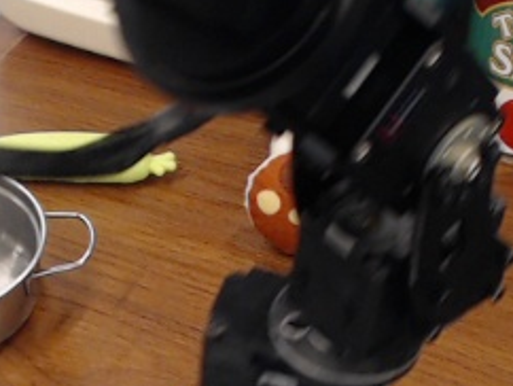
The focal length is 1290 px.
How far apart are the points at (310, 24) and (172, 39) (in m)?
0.023
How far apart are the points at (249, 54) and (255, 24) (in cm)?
0.6
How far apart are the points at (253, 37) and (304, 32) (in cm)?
0.9
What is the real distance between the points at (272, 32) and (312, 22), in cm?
0.7
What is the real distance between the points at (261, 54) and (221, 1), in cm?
1.6
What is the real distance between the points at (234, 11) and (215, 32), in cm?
1.0
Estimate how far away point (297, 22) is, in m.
0.201
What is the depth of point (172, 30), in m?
0.210
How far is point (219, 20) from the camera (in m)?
0.202
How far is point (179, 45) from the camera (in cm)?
20.9
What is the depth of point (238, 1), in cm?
19.6
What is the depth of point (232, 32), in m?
0.204
